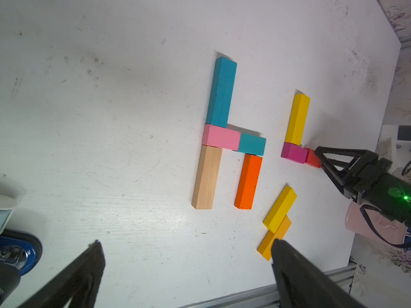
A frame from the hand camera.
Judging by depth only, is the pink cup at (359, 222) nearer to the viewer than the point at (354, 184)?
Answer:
No.
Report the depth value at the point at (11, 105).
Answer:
Approximately 14.5 centimetres.
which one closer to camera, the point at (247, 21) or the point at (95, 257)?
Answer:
The point at (95, 257).
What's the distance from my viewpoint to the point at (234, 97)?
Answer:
Approximately 27.9 centimetres.
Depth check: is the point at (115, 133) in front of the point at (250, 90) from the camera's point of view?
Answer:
Yes.
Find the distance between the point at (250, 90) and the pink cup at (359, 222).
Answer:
Approximately 52.7 centimetres.
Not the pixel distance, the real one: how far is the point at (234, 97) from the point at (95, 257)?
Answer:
Approximately 25.8 centimetres.
